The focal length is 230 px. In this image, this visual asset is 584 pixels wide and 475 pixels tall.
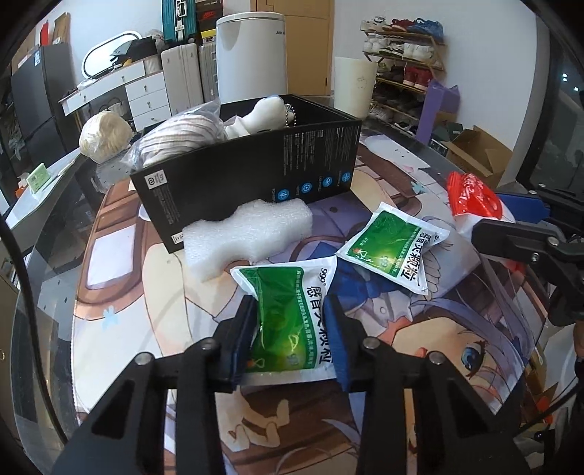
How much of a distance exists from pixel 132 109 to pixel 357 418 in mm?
2149

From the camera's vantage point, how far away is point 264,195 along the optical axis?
16.7cm

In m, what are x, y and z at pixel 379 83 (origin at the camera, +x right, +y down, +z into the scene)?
(0.749, -1.349, 1.439)

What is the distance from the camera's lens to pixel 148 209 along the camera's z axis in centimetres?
12.5

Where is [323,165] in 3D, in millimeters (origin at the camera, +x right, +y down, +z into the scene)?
(27, -63, 175)

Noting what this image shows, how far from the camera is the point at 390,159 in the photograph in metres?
0.27

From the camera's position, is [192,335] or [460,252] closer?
[192,335]

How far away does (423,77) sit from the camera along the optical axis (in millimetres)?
971

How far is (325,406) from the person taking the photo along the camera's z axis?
9.3cm

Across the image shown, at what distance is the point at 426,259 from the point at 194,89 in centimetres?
198.2

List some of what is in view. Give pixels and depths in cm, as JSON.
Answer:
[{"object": "black box", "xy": [256, 175], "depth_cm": 15.2}, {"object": "white foam block", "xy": [248, 238], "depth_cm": 14.4}, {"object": "green medicine packet", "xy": [288, 318], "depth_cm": 11.2}, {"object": "white plush toy", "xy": [263, 113], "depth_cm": 19.2}]

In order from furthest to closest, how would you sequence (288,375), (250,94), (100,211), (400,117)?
(400,117)
(250,94)
(100,211)
(288,375)

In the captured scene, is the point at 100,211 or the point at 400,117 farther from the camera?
the point at 400,117

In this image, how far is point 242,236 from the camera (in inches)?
5.65

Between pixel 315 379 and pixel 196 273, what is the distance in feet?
0.32

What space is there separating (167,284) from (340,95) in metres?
0.41

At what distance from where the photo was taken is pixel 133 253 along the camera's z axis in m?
0.16

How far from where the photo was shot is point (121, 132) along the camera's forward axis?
317 millimetres
